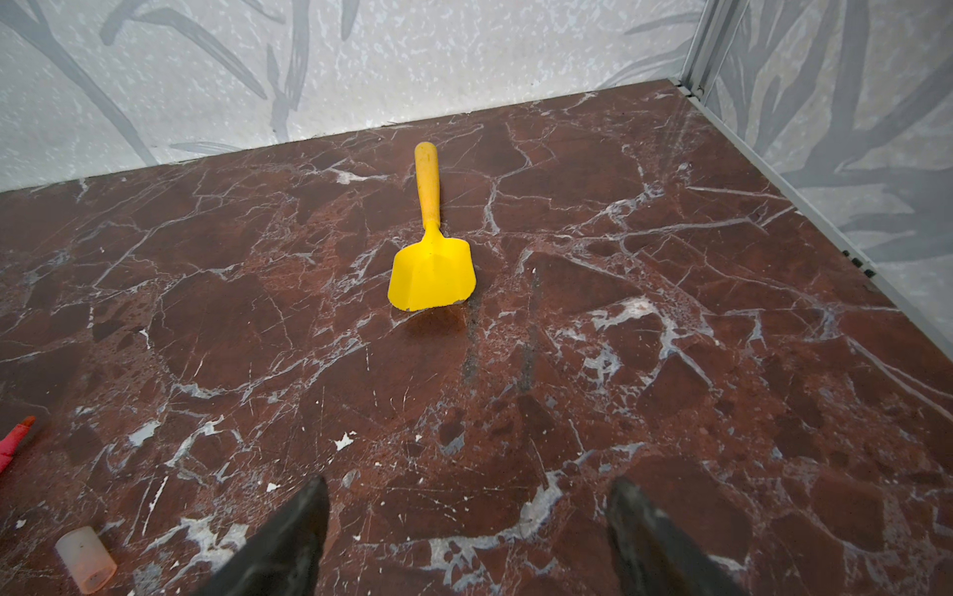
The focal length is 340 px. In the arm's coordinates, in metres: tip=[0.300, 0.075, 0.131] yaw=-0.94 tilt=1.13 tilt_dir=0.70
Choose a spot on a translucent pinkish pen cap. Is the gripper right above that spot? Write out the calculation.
Translucent pinkish pen cap: at (87, 559)
Going straight down, the gripper lands at: (489, 535)
Error right in the image ≈ -0.236 m
Error up in the image ≈ -0.010 m
Image right, in the arm's axes = (cos(yaw), sin(yaw)) = (cos(-0.94), sin(-0.94)) = (0.590, -0.808)
Image up, in the arm's axes = (-sin(yaw), cos(yaw)) = (0.808, 0.590)
Move = error right * image right + error up * image up = -0.236 * (0.590, -0.808) + (-0.010) * (0.808, 0.590) = (-0.147, 0.185) m
Target = tip + move = (0.300, 0.075) + (-0.147, 0.185) = (0.153, 0.260) m
Distance to move = sqrt((-0.147)^2 + 0.185^2) = 0.236 m
Lined up (within 0.02 m)? 0.236 >= 0.02, so no
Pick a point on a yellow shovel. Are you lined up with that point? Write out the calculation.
Yellow shovel: at (432, 276)
Going straight down, the gripper lands at: (489, 535)
Error right in the image ≈ -0.039 m
Error up in the image ≈ 0.172 m
Image right, in the arm's axes = (cos(yaw), sin(yaw)) = (cos(-0.94), sin(-0.94)) = (0.590, -0.808)
Image up, in the arm's axes = (-sin(yaw), cos(yaw)) = (0.808, 0.590)
Move = error right * image right + error up * image up = -0.039 * (0.590, -0.808) + 0.172 * (0.808, 0.590) = (0.116, 0.133) m
Target = tip + move = (0.300, 0.075) + (0.116, 0.133) = (0.416, 0.208) m
Distance to move = sqrt(0.116^2 + 0.133^2) = 0.176 m
Lined up (within 0.02 m)? 0.176 >= 0.02, so no
